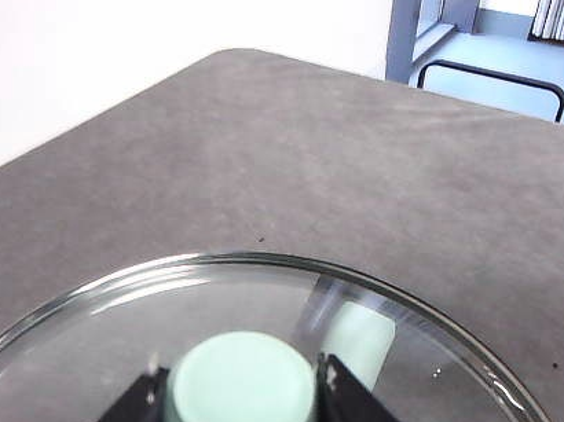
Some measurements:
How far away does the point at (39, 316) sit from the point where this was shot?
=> 16 cm.
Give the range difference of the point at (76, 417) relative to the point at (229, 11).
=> -71 cm.
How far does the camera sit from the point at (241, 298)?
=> 18 cm.
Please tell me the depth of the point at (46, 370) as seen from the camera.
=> 15 cm.
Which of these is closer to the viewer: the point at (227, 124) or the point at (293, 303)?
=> The point at (293, 303).
